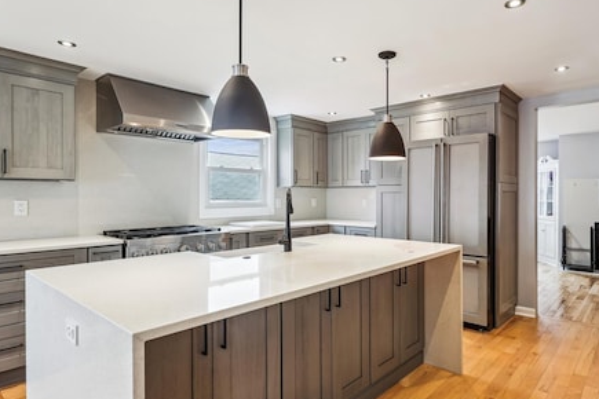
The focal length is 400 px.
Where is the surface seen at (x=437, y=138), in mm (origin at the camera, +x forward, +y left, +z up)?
(4114, -1419, 630)

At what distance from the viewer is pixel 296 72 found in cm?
343

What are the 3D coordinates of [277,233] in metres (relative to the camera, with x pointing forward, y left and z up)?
(4.49, 0.25, -0.39)

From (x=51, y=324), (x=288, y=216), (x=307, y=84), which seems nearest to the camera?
(x=51, y=324)

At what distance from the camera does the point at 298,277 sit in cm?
176

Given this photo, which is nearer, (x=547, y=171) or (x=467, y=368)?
(x=467, y=368)

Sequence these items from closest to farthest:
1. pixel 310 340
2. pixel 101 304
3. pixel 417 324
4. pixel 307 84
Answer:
pixel 101 304 < pixel 310 340 < pixel 417 324 < pixel 307 84

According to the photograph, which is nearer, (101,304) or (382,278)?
(101,304)

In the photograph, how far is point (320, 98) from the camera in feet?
14.1

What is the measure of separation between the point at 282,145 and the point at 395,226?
1844mm

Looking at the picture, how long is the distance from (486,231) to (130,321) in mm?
3490

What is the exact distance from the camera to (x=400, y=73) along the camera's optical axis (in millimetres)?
3447

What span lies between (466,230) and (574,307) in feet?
6.39

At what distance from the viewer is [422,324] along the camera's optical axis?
9.89 ft

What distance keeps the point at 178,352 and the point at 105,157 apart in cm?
274

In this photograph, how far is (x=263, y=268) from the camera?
1.95 meters

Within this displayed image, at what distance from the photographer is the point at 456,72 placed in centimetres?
340

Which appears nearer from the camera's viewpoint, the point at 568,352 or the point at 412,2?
the point at 412,2

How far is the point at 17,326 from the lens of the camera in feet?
8.81

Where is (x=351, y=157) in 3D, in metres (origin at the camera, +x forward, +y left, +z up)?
(5.47, -0.72, 0.58)

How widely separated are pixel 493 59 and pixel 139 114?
114 inches

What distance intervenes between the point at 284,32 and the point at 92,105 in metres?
1.99

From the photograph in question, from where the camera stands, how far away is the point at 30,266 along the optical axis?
2.70 metres
